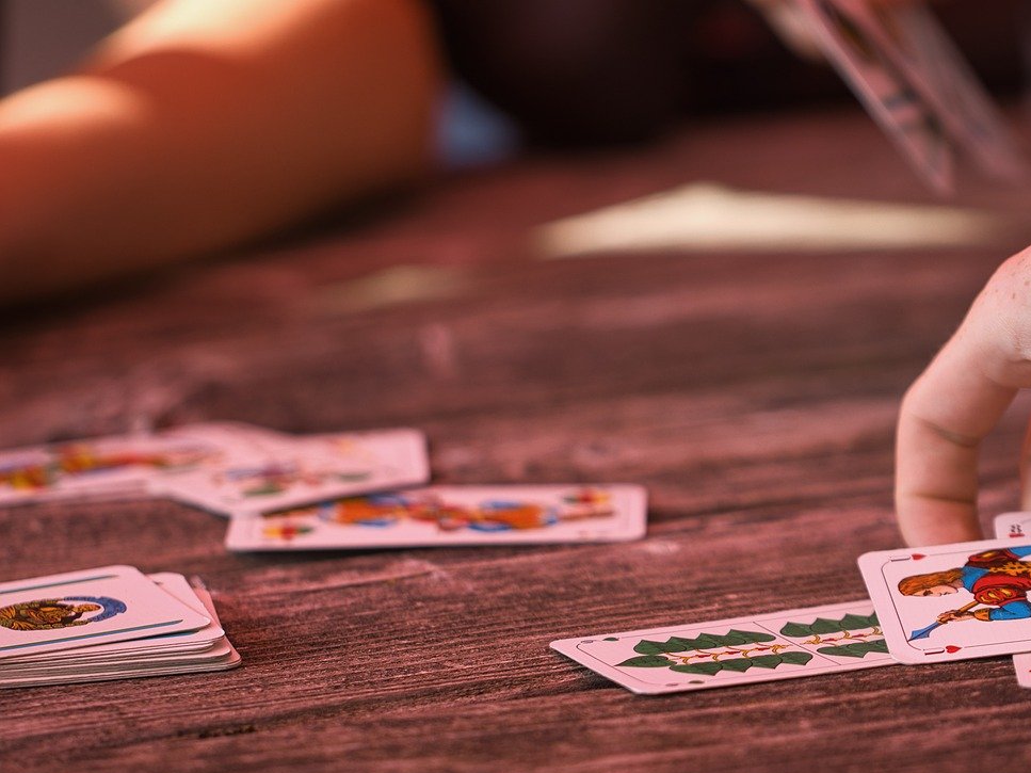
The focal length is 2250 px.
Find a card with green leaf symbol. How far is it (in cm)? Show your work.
Location: (736, 649)
Opposite edges: (550, 646), (883, 638)
Span in pixels = √((883 − 550)² + (646 − 638)²) = 333 px
True span ≈ 6.9 cm
Distance = focal length × true span / span in pixels = 2250 × 6.9 / 333 = 46.6 cm
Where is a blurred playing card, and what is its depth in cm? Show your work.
Location: (453, 516)
Opposite edges: (228, 529), (646, 509)
Span in pixels = √((646 − 228)² + (529 − 509)²) = 418 px
True span ≈ 10.6 cm
Distance = focal length × true span / span in pixels = 2250 × 10.6 / 418 = 57.1 cm
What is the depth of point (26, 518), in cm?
59.7
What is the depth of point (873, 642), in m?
0.470
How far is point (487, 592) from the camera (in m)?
0.520
